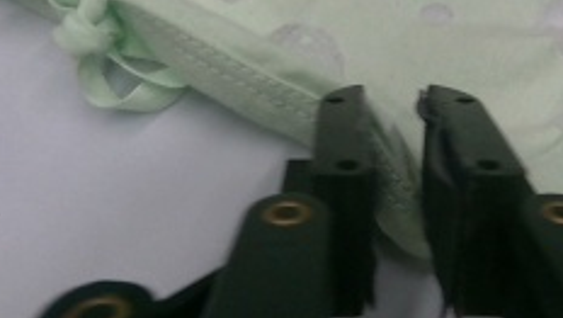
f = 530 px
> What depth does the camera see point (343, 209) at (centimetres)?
Somewhere near 8.0 cm.
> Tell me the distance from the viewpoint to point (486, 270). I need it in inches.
2.9 in, roughly.
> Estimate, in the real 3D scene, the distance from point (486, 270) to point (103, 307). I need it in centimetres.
Roughly 5.1 cm.
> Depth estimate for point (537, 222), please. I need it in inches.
Looks like 2.5 in.
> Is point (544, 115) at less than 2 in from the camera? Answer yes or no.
no
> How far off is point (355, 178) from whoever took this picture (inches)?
It's about 3.1 in away.
